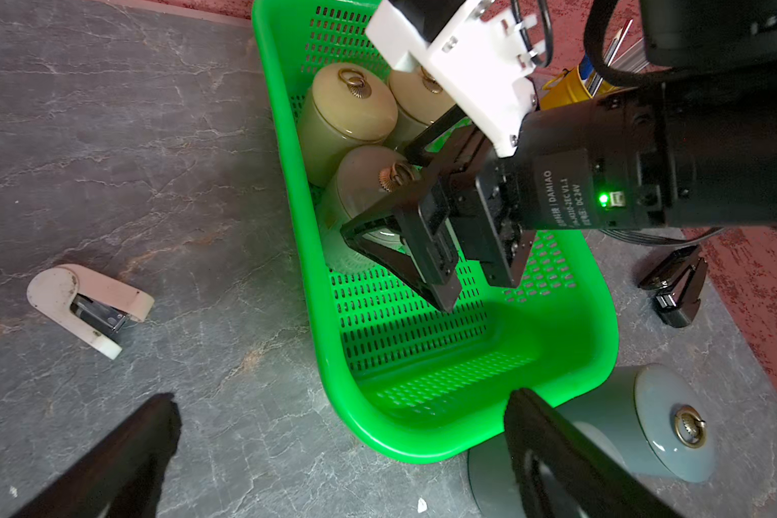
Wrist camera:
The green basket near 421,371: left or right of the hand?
Right
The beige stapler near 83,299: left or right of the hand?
Left
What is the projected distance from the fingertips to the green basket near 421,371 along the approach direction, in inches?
5.9 inches
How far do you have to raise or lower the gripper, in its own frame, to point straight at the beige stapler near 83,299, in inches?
2.4 inches down
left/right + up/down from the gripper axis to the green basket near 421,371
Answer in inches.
2.8 inches right, 6.5 inches down
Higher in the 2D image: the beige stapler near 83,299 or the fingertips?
The beige stapler near 83,299
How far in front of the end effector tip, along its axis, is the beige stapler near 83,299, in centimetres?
11.6 centimetres
